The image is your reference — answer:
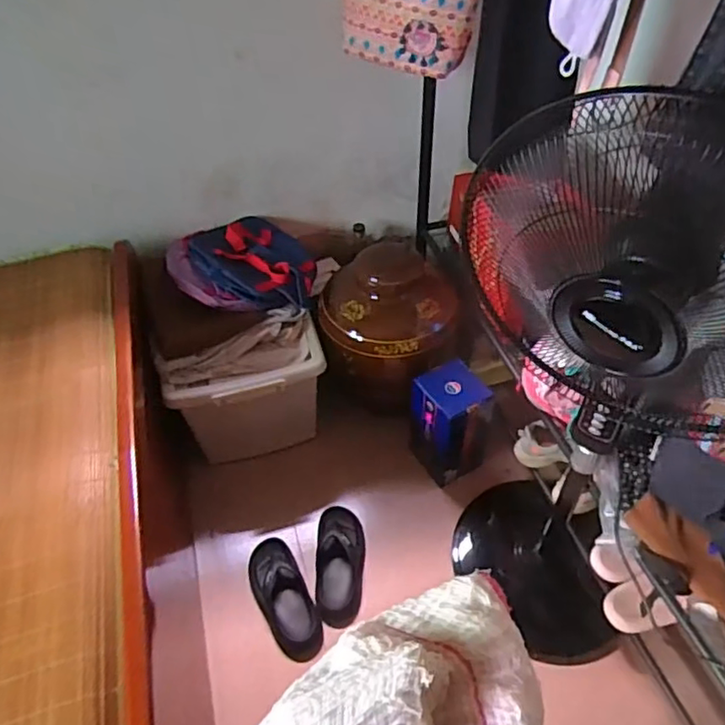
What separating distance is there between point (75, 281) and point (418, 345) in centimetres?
80.3

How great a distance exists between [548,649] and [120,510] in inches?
40.50

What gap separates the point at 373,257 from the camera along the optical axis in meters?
1.523

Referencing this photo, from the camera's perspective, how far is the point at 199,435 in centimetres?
144.5

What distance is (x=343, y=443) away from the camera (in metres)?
1.608

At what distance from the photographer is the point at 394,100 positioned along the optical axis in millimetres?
1757

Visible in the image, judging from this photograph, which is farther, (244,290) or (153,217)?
(153,217)

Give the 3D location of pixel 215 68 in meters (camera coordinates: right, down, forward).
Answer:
(-0.400, -0.799, 1.629)

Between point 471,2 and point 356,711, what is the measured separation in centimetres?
129.9

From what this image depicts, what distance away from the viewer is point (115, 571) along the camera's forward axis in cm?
86.4

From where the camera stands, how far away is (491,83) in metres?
1.027

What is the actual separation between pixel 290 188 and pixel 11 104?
754 mm

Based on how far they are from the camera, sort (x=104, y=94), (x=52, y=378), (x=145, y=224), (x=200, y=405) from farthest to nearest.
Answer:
(x=145, y=224) > (x=104, y=94) > (x=200, y=405) > (x=52, y=378)

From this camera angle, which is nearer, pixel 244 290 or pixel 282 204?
pixel 244 290

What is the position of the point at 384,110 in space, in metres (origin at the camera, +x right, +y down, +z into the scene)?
(0.066, -0.745, 1.767)

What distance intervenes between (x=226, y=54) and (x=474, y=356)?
1.047 meters

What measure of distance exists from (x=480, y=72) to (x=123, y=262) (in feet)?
2.790

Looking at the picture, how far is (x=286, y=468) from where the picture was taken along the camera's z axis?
1.593 m

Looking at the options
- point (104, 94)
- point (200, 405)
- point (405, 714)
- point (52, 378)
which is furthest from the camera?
point (104, 94)

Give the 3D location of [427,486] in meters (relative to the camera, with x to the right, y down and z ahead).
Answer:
(0.169, 0.321, 1.547)

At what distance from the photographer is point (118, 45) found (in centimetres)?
149.0

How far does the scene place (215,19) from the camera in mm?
1566

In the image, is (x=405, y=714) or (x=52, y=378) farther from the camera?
(x=52, y=378)
